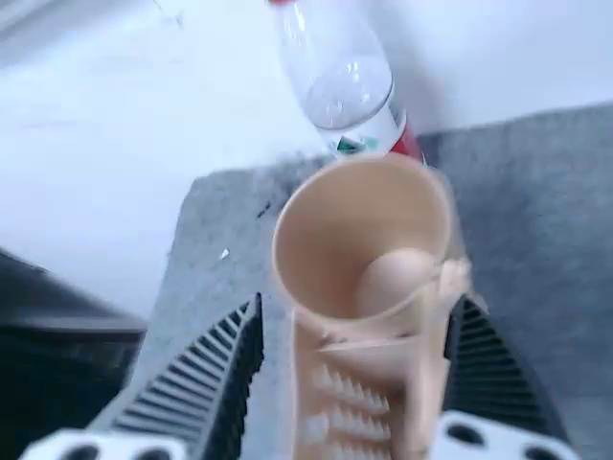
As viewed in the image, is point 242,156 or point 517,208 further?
point 242,156

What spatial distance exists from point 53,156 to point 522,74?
452 mm

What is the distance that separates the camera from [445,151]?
33.4 cm

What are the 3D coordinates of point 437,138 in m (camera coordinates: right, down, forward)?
(0.110, -0.067, 0.341)

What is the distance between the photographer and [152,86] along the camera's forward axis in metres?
0.368

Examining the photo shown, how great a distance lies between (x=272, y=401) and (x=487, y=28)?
28.1cm

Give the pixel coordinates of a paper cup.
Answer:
(360,230)

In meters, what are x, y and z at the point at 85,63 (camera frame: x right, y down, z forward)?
(-0.172, -0.131, 0.358)

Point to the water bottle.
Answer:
(349, 86)

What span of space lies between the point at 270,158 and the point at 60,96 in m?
0.196

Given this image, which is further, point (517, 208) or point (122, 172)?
point (122, 172)

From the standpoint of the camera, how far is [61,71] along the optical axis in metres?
0.370

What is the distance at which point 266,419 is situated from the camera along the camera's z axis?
29.4 centimetres

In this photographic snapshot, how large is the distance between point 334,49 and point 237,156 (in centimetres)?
20.3

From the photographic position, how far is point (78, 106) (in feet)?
1.321

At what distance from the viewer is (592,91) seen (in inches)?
11.96

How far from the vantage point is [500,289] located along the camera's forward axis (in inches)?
11.00

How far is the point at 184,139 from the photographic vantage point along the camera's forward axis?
413mm
